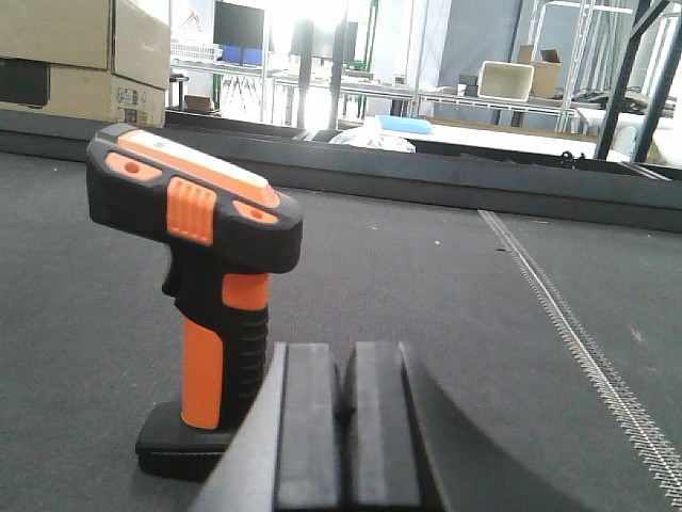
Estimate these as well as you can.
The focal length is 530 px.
From the camera, how far is the spot at pixel <362, 491>? 74 millimeters.
Quick check: how far is the spot at pixel <38, 453> from the spot at pixel <191, 298>? 136 millimeters.
Give me the depth of the spot at pixel <502, 190>. 913 millimeters.
Could you estimate how much farther the spot at pixel <537, 428> is from the camera than the spot at pixel <385, 442>? 290 millimeters.
